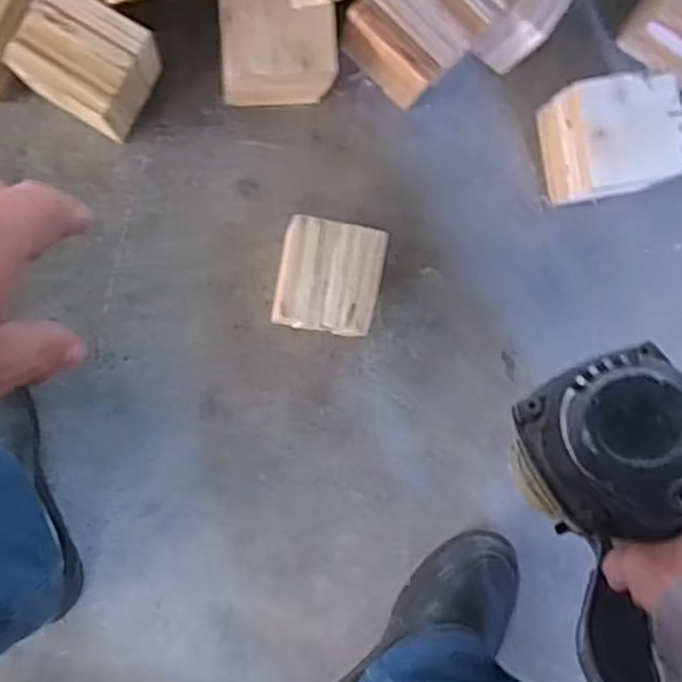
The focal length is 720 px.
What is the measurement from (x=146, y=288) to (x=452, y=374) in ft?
1.02

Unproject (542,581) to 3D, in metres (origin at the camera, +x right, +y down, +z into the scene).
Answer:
(0.202, 0.244, 0.737)

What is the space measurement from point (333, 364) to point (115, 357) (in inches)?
8.35

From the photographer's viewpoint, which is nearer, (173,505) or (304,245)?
(304,245)

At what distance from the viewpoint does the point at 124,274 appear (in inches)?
26.95

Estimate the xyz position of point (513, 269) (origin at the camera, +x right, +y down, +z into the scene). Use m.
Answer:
(0.168, -0.069, 0.740)

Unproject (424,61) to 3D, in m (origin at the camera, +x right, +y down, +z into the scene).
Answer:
(0.068, -0.235, 0.642)

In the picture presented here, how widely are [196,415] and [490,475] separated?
0.30 meters

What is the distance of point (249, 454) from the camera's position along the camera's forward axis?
2.281ft

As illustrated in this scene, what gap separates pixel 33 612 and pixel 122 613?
14.6cm

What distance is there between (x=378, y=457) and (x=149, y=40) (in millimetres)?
430

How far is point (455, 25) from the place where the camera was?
646mm

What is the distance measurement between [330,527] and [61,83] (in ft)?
1.55

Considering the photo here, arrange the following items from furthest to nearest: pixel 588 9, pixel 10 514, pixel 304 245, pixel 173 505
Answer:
pixel 588 9
pixel 173 505
pixel 304 245
pixel 10 514

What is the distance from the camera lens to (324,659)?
0.70 meters

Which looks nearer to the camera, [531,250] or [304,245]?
[304,245]

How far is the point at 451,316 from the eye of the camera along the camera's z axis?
73.1 centimetres

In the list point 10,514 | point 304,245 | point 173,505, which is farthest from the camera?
point 173,505

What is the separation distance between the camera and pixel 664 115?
2.236ft

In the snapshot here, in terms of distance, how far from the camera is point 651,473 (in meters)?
0.43

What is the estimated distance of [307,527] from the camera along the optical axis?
70.8 cm

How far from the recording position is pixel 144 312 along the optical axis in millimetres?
685

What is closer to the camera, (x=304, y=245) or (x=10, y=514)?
(x=10, y=514)
